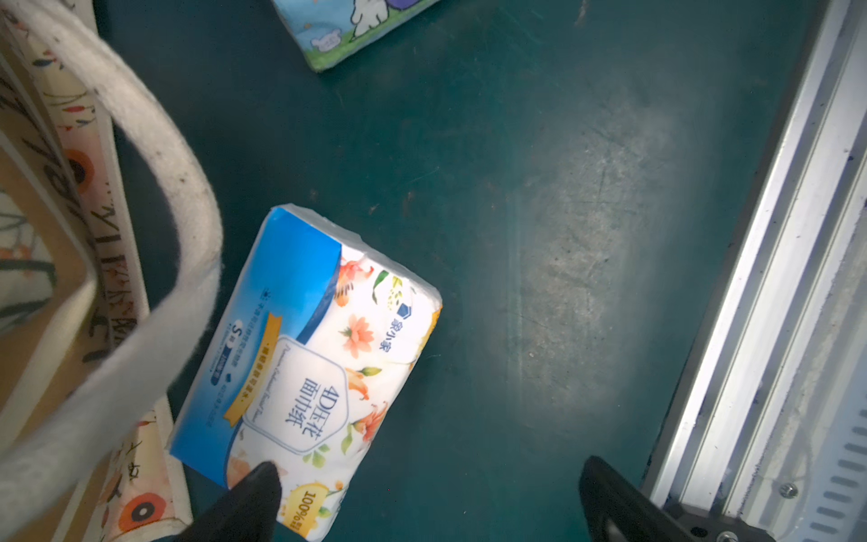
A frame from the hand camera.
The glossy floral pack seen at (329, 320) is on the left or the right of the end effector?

left

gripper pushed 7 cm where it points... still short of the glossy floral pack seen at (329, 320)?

No.

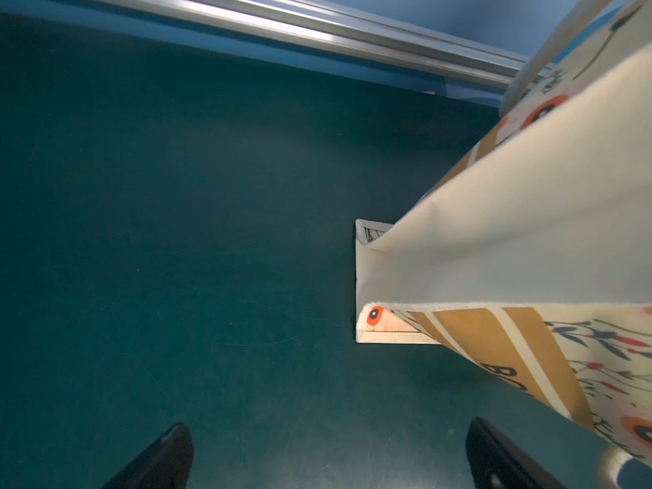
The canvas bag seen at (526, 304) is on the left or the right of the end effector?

right

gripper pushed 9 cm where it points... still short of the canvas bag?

No.

